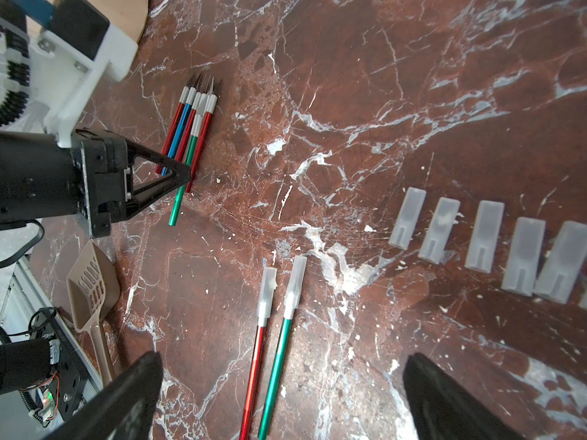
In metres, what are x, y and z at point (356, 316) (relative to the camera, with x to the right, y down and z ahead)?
(0.046, 0.067, 0.188)

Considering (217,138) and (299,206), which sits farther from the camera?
(217,138)

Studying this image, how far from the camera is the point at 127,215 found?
0.206m

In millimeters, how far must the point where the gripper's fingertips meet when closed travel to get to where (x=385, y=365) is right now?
113

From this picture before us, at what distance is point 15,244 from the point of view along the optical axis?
53.2 centimetres

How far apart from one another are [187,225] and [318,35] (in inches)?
9.26

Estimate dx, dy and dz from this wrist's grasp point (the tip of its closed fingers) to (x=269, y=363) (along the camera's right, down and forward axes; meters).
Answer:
(-0.017, 0.066, 0.119)

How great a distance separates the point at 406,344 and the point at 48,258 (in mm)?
635

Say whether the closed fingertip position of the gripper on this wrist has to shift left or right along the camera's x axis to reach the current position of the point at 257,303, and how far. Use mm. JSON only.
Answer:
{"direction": "left", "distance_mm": 30}

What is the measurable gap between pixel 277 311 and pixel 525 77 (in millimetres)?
233

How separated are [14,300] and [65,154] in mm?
604

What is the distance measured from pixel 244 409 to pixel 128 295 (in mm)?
221

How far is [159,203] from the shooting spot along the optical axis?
32.0 cm

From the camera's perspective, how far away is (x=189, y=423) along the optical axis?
243 mm

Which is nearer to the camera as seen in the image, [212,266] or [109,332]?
[212,266]

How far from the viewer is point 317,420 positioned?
7.42 inches

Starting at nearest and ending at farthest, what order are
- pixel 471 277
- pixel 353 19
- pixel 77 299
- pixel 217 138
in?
pixel 471 277, pixel 353 19, pixel 217 138, pixel 77 299

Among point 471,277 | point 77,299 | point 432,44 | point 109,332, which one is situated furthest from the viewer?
point 77,299

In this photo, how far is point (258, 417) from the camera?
21.0cm

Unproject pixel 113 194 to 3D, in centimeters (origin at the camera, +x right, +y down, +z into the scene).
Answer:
(-13.5, -1.8, 17.8)

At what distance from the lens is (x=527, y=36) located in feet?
0.553

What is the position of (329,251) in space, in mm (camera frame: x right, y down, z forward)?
(29, 24, 205)

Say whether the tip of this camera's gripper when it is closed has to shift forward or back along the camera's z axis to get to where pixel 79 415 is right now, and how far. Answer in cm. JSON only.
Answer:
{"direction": "back", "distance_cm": 3.3}

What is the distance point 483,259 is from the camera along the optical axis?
15.1cm

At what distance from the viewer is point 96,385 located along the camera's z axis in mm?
327

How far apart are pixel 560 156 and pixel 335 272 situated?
5.90 inches

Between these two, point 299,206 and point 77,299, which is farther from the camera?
point 77,299
